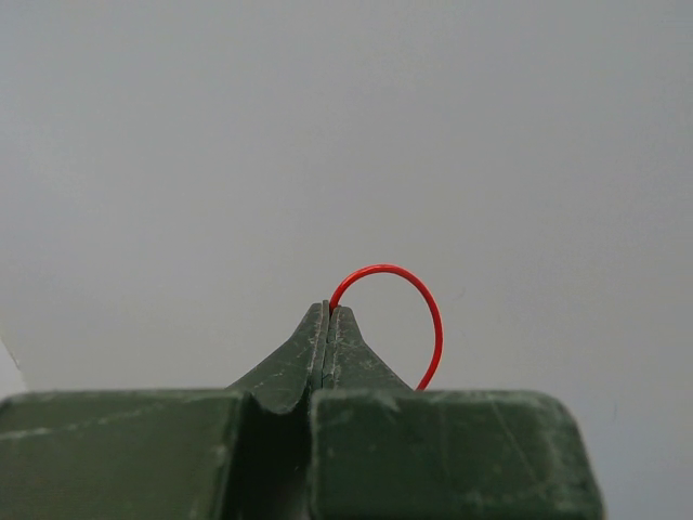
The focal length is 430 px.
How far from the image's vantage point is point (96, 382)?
479mm

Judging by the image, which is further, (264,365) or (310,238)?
(310,238)

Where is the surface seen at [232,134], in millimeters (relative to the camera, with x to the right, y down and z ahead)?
(-108, -121, 388)

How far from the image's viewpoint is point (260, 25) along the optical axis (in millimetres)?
359

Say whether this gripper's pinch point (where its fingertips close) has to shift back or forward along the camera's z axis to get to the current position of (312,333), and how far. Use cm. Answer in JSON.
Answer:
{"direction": "back", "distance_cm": 3.6}

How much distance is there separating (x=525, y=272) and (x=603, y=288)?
0.083m

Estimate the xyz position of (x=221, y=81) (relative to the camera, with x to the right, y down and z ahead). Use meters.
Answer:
(-0.114, -0.164, 0.374)

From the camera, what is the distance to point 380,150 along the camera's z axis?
1.277 ft

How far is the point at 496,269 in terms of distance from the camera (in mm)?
424

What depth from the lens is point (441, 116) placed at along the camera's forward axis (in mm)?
378

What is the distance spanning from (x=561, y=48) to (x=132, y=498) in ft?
1.416

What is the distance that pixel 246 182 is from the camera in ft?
1.320

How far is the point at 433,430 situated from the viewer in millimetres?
33

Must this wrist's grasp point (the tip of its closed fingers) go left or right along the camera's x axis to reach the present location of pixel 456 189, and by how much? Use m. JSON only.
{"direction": "right", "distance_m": 0.106}

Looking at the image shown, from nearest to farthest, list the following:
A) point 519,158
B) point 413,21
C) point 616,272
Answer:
point 413,21
point 519,158
point 616,272

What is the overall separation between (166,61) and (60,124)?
119mm

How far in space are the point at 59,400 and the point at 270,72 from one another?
38.5 centimetres

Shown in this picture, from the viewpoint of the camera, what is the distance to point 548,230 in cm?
40.9

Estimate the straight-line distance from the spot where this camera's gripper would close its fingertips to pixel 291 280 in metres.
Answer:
0.288

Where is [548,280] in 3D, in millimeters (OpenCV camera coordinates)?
(201, 14, 425)

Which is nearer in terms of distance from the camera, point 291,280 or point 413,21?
point 413,21

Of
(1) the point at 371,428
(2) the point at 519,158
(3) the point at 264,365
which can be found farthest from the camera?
(2) the point at 519,158

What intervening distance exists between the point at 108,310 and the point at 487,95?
43.5cm

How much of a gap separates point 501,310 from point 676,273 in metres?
0.173

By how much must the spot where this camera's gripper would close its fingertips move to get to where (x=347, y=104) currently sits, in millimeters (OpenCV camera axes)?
(4, -160, 228)

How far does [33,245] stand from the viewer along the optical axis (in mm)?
429
